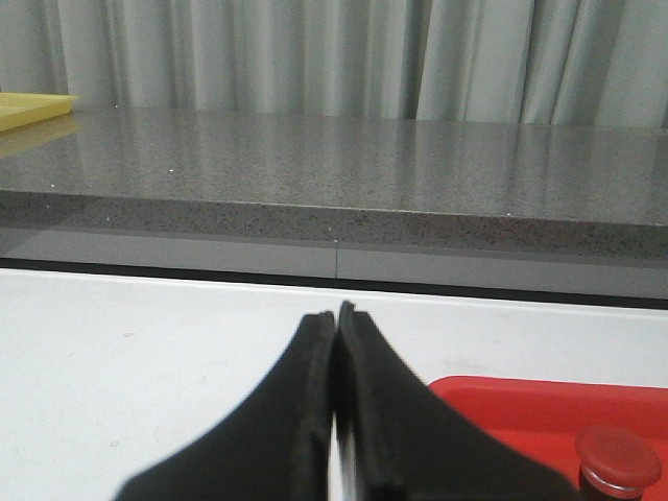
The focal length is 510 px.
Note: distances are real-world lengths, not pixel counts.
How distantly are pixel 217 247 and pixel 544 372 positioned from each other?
1.162 ft

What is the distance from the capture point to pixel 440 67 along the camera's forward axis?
109.1 cm

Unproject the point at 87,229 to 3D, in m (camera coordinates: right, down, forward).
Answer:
(-0.278, 0.002, 0.579)

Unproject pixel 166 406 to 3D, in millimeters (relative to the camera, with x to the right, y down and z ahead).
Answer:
(-128, 136, 392)

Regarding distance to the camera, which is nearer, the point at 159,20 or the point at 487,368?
the point at 487,368

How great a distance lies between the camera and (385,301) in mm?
552

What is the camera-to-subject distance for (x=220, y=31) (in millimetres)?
1103

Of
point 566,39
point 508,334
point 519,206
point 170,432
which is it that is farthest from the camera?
point 566,39

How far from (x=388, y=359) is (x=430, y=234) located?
1.483 feet

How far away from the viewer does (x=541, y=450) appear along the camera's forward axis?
0.36 meters

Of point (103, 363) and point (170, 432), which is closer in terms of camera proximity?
point (170, 432)

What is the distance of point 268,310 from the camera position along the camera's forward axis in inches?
20.77

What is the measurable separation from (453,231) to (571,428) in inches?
8.73

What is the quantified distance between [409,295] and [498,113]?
2.226ft

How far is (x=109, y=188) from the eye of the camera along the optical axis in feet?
1.93

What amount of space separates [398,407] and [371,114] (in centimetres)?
112.2

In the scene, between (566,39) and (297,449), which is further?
(566,39)

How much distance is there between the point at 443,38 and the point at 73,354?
91.6 centimetres

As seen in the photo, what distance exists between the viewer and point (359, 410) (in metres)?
0.08

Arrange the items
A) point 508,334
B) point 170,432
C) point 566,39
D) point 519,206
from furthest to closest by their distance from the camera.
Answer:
point 566,39
point 519,206
point 508,334
point 170,432

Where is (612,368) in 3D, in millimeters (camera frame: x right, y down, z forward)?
(242, 123, 450)

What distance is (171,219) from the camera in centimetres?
56.4

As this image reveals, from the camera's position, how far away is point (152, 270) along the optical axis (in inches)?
23.52
